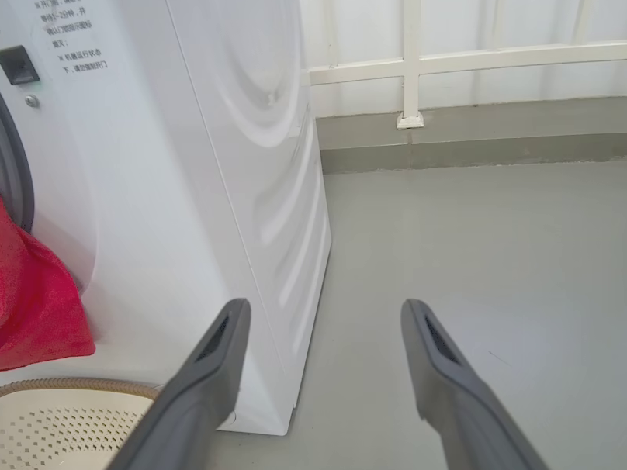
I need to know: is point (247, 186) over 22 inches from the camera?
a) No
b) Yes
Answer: a
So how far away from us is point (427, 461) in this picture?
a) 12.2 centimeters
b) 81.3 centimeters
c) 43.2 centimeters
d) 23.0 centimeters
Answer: c
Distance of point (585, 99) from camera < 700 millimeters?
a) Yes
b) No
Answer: b
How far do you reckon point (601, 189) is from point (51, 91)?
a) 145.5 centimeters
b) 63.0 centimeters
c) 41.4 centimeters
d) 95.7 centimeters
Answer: d
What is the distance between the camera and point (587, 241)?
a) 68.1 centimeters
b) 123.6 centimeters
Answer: a
